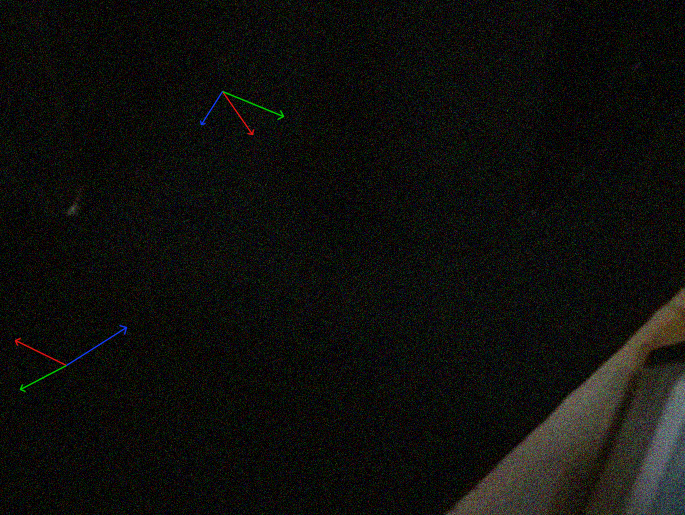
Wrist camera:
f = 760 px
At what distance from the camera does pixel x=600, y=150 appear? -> 90 mm
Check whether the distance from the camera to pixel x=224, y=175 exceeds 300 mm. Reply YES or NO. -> YES
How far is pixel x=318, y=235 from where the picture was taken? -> 633 mm
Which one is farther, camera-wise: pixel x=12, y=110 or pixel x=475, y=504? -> pixel x=475, y=504
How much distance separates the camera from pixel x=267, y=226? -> 624 mm
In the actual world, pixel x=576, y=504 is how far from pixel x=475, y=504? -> 96 mm
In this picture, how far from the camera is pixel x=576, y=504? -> 655 mm
